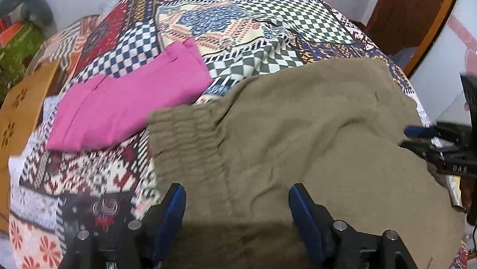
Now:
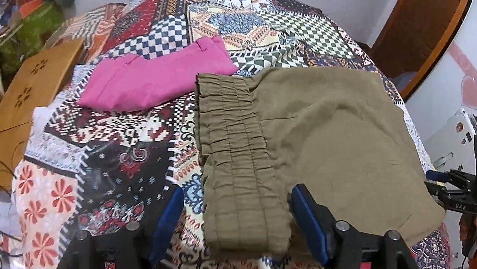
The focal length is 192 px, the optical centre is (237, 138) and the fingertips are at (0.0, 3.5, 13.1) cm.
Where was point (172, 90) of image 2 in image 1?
[137, 121]
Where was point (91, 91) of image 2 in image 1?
[56, 132]
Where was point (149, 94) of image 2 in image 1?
[114, 129]
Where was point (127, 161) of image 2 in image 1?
[100, 214]
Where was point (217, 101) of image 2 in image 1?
[172, 158]
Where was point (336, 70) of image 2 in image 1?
[335, 63]
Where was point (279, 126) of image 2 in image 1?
[253, 178]
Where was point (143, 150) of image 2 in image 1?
[113, 201]
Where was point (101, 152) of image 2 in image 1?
[73, 206]
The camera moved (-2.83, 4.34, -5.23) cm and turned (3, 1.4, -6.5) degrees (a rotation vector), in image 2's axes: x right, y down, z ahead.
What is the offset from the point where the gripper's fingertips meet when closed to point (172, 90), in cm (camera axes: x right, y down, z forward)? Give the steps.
Same point in image 1: (137, 121)
Lens distortion: too large to triangulate
Depth by eye ≈ 24.7 cm
Right of the camera ≈ -9.0 cm
Down from the camera ≈ -6.6 cm
From the fingertips = (right, down, depth) - fingertips = (-9.0, -6.6, 24.7) - (0.0, 3.5, 13.1) = (-9.0, -10.1, 11.6) cm
If I closed now, would that point be between the fingertips? no
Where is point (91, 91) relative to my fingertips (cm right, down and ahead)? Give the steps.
Same point in image 1: (56, 132)
Lens distortion: too large to triangulate
Depth by eye ≈ 22.7 cm
Right of the camera ≈ -22.8 cm
Down from the camera ≈ -7.3 cm
From the fingertips = (right, down, depth) - fingertips = (-22.8, -7.3, 22.7) - (0.0, 3.5, 13.1) = (-22.8, -10.8, 9.6) cm
If I closed now, would that point be between the fingertips? no
